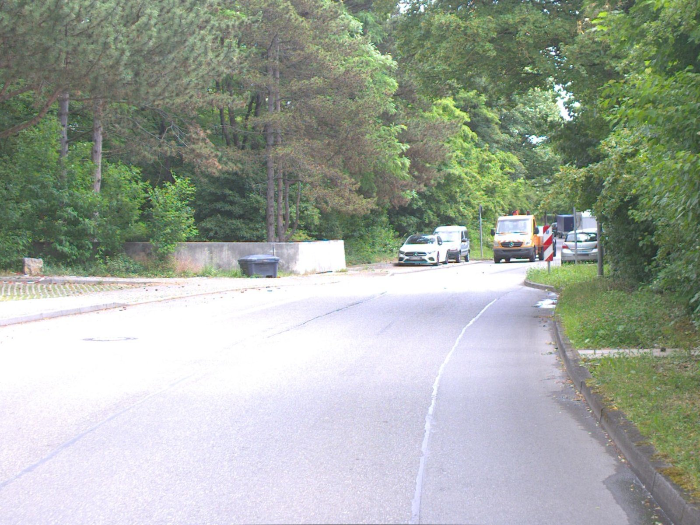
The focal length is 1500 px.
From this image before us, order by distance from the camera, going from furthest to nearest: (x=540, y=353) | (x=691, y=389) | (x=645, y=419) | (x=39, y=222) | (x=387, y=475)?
1. (x=39, y=222)
2. (x=540, y=353)
3. (x=691, y=389)
4. (x=645, y=419)
5. (x=387, y=475)

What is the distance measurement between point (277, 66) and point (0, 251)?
570 inches

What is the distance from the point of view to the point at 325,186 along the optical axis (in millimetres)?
52792

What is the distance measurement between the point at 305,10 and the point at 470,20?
2940cm

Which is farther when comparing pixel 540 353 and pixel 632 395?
pixel 540 353

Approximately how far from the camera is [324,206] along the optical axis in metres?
60.2

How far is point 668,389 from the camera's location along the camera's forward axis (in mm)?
12245

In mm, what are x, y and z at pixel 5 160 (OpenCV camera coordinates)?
(-11491, -3371, 50033)

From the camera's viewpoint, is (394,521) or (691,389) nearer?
(394,521)

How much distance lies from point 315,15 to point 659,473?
46877 mm

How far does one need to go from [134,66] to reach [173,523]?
28874 millimetres

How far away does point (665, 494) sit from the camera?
26.6ft

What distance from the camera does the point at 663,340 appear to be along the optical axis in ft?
55.6

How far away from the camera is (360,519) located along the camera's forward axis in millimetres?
7807

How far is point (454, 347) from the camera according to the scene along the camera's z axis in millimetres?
19130

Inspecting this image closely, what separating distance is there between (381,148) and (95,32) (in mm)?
19440

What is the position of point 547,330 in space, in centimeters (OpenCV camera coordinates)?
(297, 102, 2247)

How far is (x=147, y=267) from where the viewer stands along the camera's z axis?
43.8m

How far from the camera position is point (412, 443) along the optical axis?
10.6 metres

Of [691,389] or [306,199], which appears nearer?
[691,389]

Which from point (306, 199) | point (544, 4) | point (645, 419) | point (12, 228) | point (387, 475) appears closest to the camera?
point (387, 475)

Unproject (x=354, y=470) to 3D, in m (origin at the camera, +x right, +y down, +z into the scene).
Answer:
(0.03, 1.30, 9.40)

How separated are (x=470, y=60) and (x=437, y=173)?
44361 millimetres
